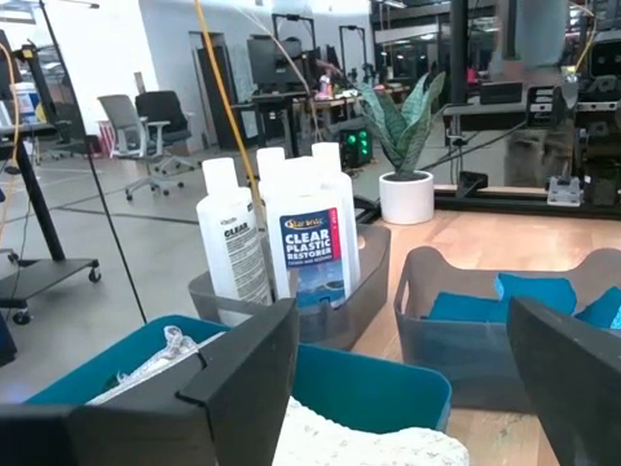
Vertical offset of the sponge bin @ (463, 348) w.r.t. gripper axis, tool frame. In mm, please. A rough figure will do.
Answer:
down: 133mm
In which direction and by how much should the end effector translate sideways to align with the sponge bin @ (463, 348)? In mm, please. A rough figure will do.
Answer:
right: 67mm
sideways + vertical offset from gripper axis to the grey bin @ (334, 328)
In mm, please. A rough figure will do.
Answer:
left: 35mm, down: 147mm
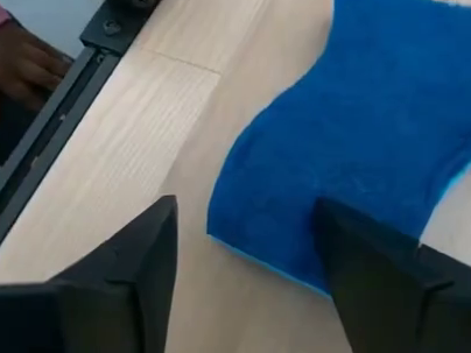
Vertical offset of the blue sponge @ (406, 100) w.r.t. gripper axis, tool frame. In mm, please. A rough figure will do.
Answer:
up: 31mm
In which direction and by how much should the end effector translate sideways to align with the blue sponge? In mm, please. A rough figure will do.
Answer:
right: 44mm
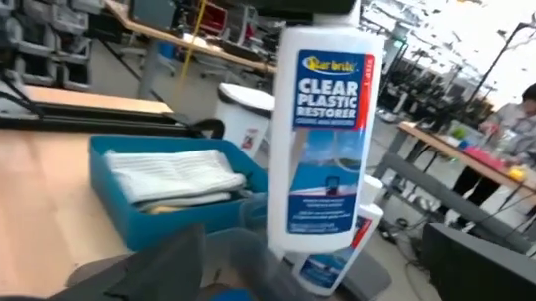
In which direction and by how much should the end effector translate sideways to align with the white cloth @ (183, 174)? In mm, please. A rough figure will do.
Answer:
left: 169mm
